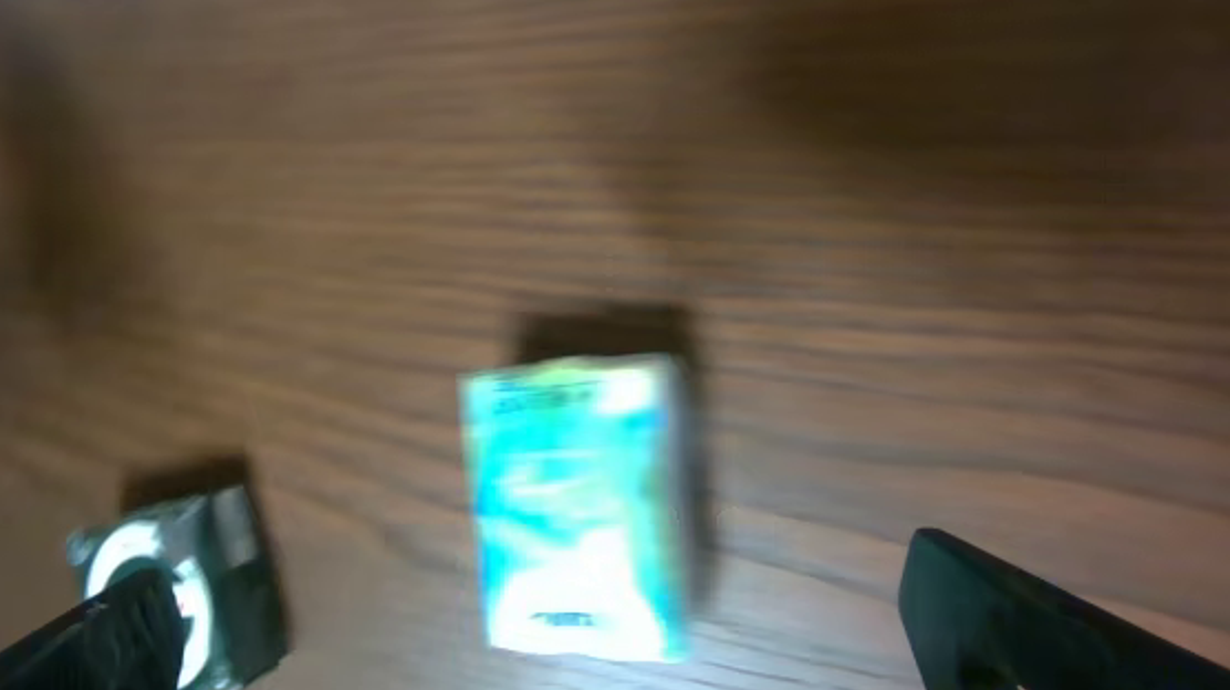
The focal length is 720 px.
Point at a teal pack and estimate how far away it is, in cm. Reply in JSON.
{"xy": [576, 507], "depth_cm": 17.0}
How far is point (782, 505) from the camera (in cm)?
18.5
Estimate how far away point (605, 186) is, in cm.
19.8
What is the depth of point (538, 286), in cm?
20.7
